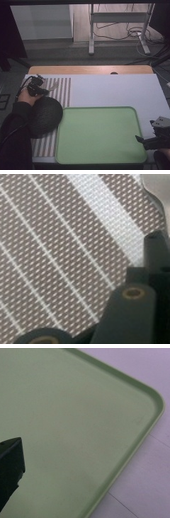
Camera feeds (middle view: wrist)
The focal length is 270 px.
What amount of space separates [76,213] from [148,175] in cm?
3.3

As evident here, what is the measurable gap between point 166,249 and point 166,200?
2.3cm

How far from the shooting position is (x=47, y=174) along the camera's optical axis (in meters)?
0.12

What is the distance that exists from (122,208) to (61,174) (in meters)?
0.03

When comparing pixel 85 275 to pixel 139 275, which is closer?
pixel 139 275

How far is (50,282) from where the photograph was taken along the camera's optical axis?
11.3cm

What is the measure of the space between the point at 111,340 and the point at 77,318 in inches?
1.96

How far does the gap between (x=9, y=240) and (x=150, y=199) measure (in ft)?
0.20

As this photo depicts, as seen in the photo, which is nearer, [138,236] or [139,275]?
[139,275]

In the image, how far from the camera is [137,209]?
113 mm

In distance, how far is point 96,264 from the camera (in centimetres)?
11.1

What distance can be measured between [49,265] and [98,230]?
24 millimetres

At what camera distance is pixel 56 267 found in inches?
4.48

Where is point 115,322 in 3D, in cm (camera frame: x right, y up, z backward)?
(0.8, -1.5, -6.5)

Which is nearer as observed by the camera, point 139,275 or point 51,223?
point 139,275

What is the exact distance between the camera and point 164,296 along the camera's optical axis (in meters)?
0.08

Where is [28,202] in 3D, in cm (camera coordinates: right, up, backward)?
(-2.2, 2.3, -12.2)

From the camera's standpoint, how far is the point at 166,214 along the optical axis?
10.1 cm

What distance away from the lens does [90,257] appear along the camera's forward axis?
112mm

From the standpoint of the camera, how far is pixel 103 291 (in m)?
0.11

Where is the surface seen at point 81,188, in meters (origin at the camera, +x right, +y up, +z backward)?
(-0.001, 0.030, -0.119)
